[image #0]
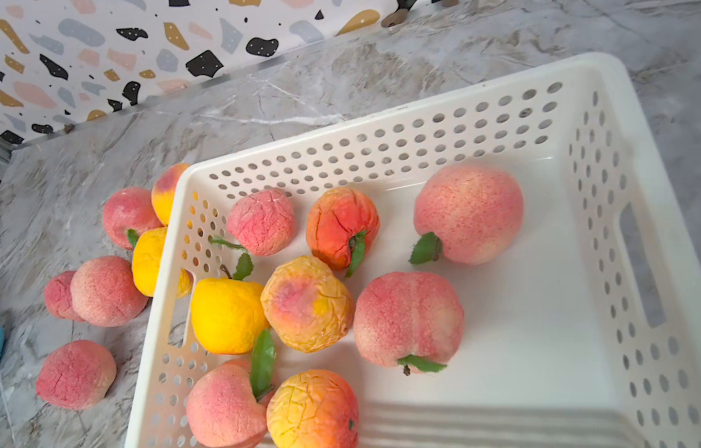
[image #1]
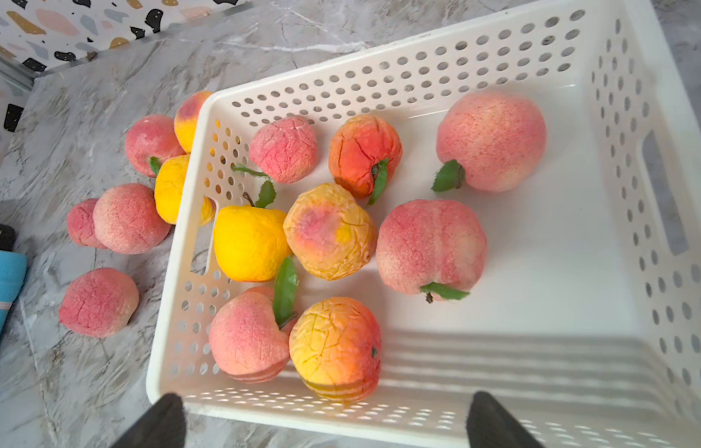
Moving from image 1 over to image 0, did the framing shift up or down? Up.
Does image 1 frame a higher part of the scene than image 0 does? No.
